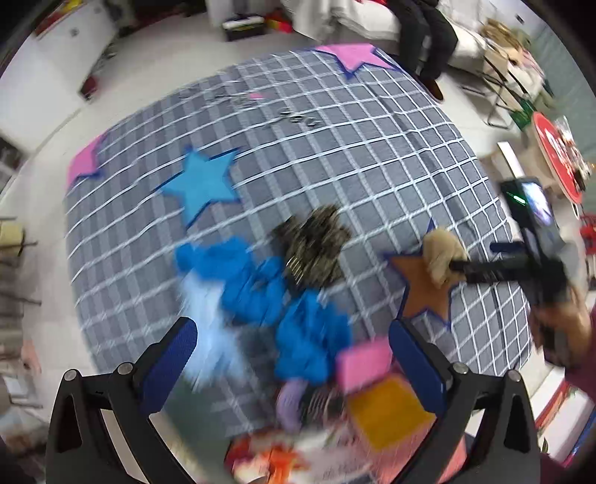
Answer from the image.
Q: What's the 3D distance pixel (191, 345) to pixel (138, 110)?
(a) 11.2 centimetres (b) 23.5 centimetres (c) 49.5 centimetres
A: c
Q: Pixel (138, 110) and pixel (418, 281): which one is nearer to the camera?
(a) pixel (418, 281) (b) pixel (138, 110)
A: a
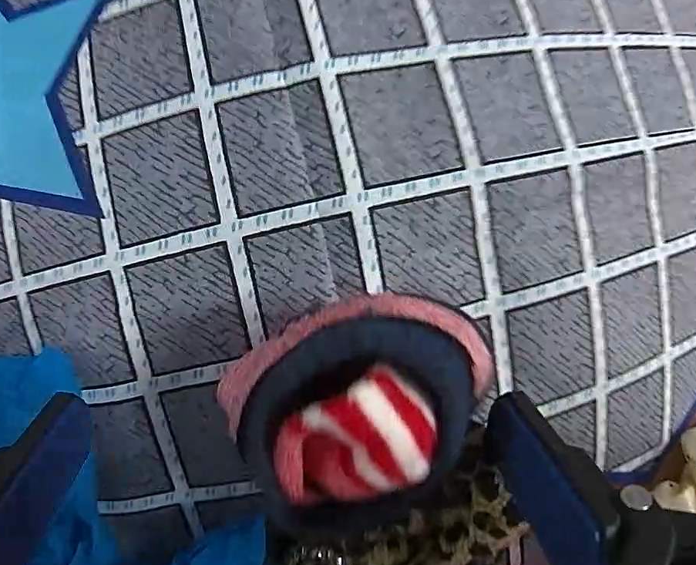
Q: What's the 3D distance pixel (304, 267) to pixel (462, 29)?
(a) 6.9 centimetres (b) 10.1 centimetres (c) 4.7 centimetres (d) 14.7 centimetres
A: b
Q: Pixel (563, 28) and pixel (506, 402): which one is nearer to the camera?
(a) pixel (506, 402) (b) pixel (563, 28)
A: a
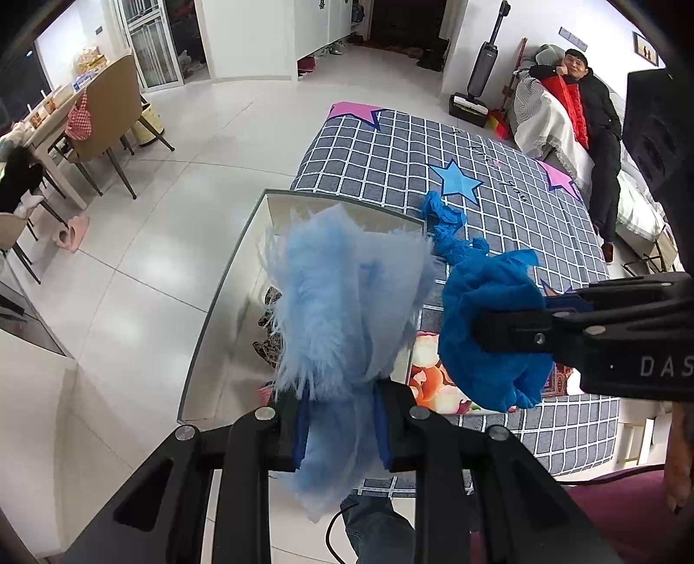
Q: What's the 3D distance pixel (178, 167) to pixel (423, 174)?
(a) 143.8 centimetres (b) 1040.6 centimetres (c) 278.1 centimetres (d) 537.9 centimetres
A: a
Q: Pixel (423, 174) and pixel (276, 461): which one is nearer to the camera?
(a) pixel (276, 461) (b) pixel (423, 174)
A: a
